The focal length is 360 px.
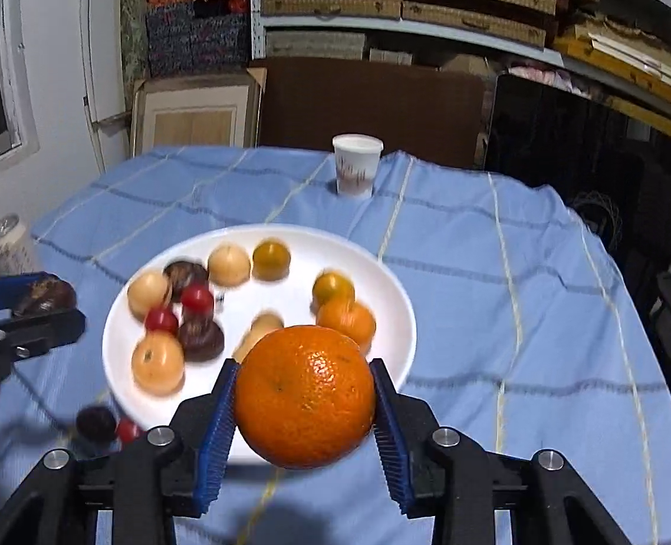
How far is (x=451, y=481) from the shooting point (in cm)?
6.3

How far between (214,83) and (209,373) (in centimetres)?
136.4

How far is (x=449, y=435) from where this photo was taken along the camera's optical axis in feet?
0.253

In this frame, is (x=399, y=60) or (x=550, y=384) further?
(x=399, y=60)

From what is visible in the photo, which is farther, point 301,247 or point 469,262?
point 469,262

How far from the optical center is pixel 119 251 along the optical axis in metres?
0.394

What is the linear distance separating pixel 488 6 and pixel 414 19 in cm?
28.7

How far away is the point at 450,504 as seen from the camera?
0.183ft

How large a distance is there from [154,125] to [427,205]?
1.362 metres

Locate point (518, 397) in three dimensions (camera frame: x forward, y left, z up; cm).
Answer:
(26.6, -15.6, -10.4)

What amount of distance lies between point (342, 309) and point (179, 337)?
129mm

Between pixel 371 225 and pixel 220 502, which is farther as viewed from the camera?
pixel 371 225

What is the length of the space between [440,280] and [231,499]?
0.982 feet

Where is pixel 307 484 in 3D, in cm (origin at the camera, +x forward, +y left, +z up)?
(20.7, 1.6, -13.7)

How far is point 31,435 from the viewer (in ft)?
0.627

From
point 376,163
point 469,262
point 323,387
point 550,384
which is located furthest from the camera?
point 376,163

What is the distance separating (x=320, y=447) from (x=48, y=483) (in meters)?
0.071

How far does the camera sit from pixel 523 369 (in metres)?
0.288

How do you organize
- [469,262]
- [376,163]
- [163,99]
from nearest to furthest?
1. [469,262]
2. [376,163]
3. [163,99]

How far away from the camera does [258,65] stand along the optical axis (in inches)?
49.02

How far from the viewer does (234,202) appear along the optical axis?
1.668 ft

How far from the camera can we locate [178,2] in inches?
46.85

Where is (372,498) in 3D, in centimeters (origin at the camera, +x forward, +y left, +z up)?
(19.9, -2.7, -14.4)
